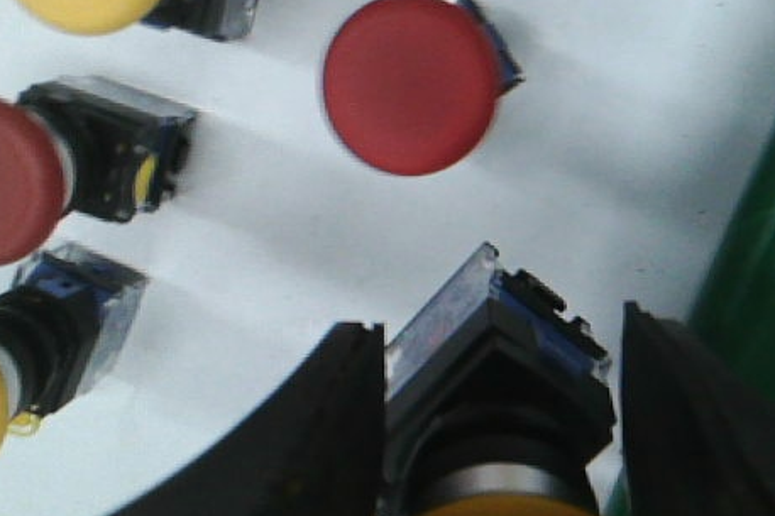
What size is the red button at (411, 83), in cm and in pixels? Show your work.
Real size ≈ 3.7 cm
Opposite edges: (348, 20), (475, 147)
Apparent size = √((475 − 348)² + (147 − 20)²) = 180 px
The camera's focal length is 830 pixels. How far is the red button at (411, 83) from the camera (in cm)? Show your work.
Distance = focal length × real size ÷ apparent size = 830 × 3.7 ÷ 180 = 17.1 cm
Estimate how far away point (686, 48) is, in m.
0.241
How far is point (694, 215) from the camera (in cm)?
25.0
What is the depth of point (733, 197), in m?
0.248
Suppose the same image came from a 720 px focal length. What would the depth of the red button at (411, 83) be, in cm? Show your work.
Distance = focal length × real size ÷ apparent size = 720 × 3.7 ÷ 180 = 14.8 cm
